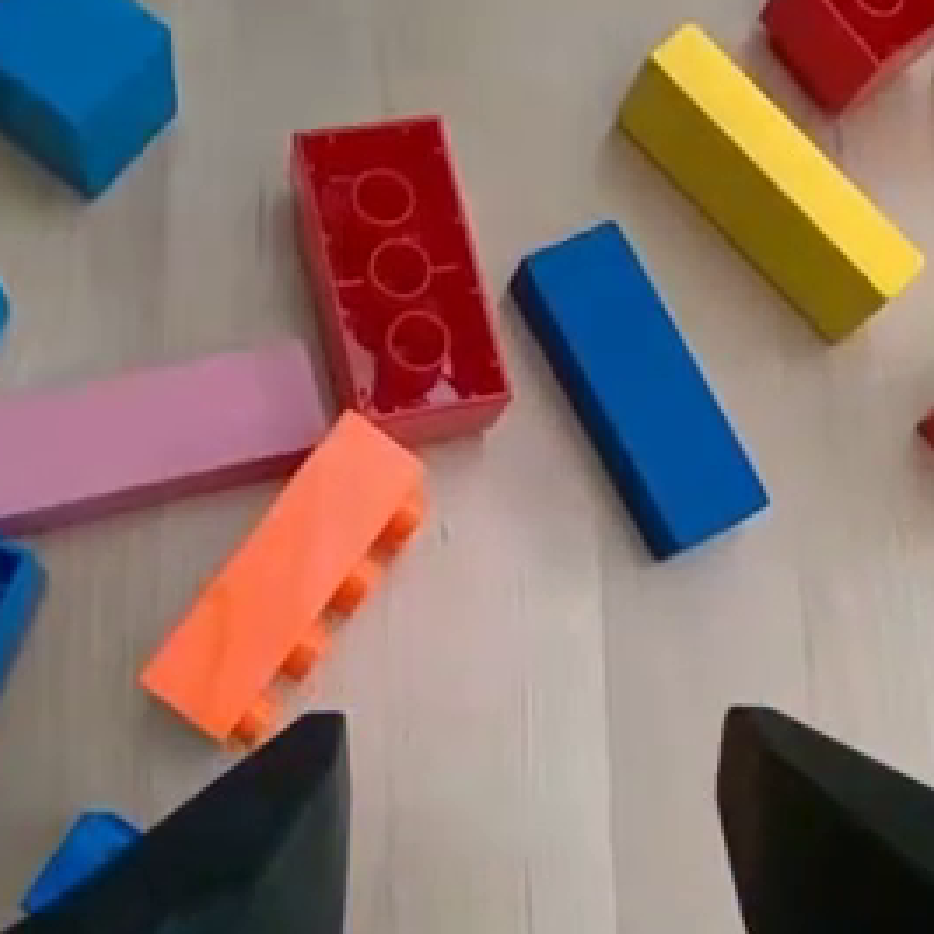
Prompt: What camera-frame translation would place the red brick seen at [397, 274] exactly where the pink bar seen at [134, 435] is (left/right, up/down, forward/back)?
Response: 5.2 centimetres left, then 3.5 centimetres down, then 1.2 centimetres back

Prompt: Estimate the width of the red brick seen at [397, 274]: is it above 1.7 centimetres? Yes or no?
Response: Yes

